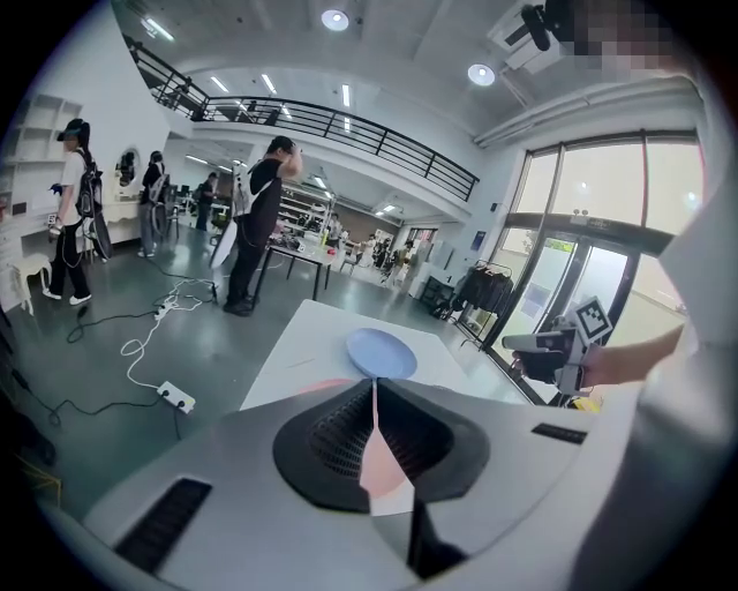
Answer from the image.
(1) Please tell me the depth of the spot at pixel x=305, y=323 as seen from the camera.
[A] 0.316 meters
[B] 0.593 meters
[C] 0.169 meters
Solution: B
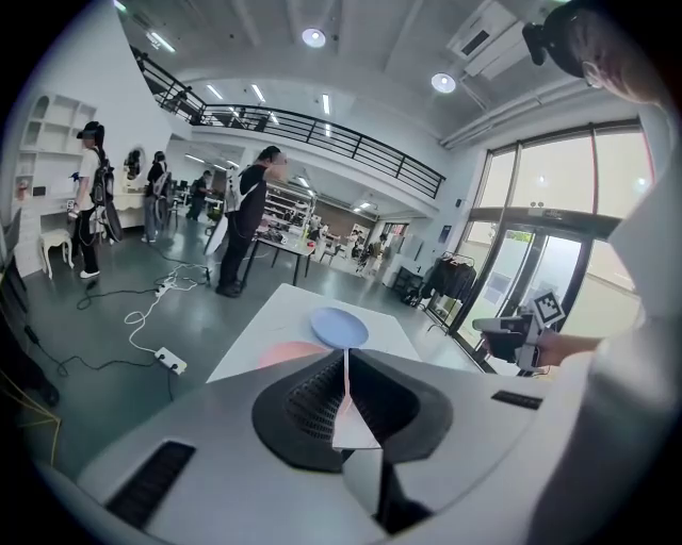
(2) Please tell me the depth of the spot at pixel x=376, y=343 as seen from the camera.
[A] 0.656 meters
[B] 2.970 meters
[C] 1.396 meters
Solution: A
